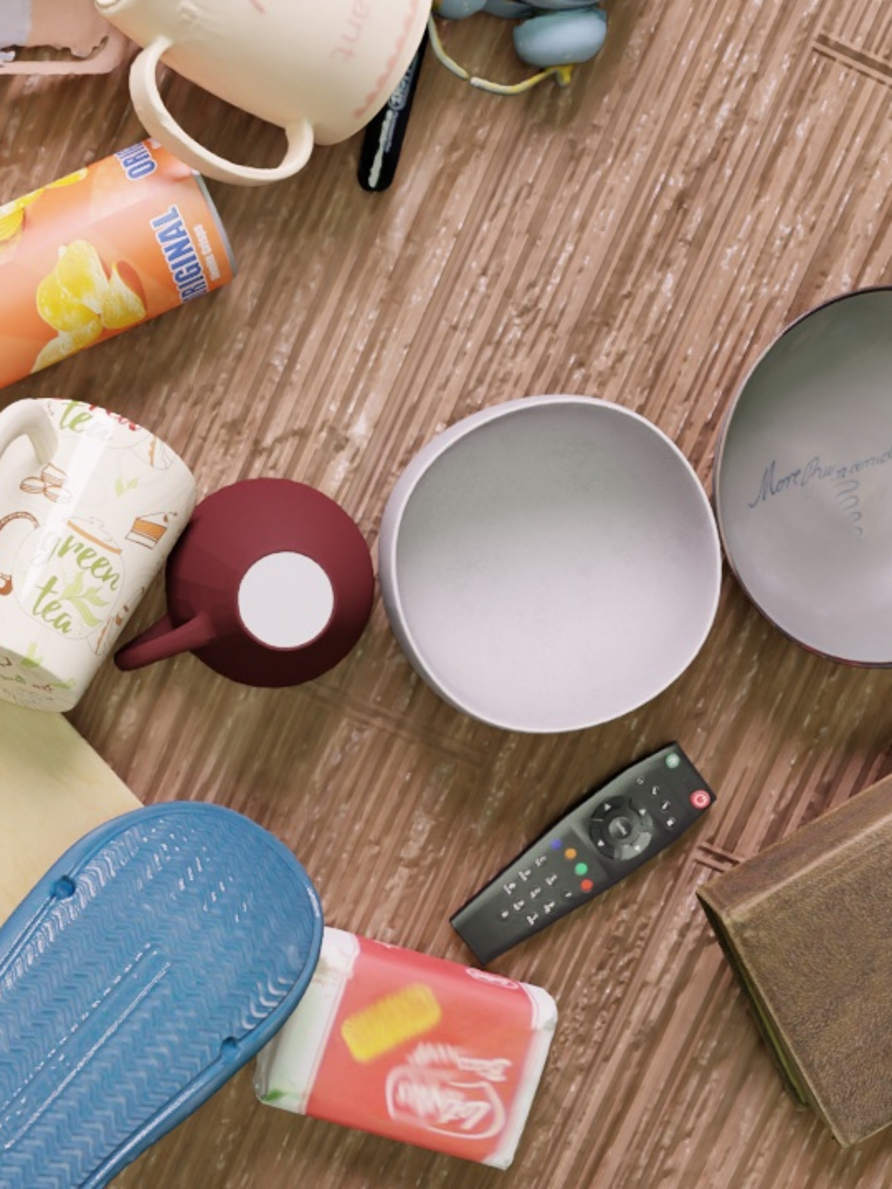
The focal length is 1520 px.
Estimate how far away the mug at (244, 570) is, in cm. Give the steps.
Opposite edges: (116, 652), (350, 652)
Physical span across the line of sight ~ 9.2 cm
Span in the image = 350 - 116 = 234 px
Distance from the camera = focal length * physical span / span in the image = 1520 * 9.2 / 234 = 59.8 cm
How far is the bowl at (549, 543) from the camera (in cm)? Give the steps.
Opposite edges: (378, 563), (721, 563)
Physical span across the line of sight ~ 13.9 cm
Span in the image = 721 - 378 = 343 px
Distance from the camera = focal length * physical span / span in the image = 1520 * 13.9 / 343 = 61.6 cm
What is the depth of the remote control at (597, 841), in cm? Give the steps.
Opposite edges: (464, 940), (697, 770)
Physical span across the line of sight ~ 12.5 cm
Span in the image = sqrt((697 - 464)**2 + (940 - 770)**2) = 288 px
Distance from the camera = focal length * physical span / span in the image = 1520 * 12.5 / 288 = 66.0 cm
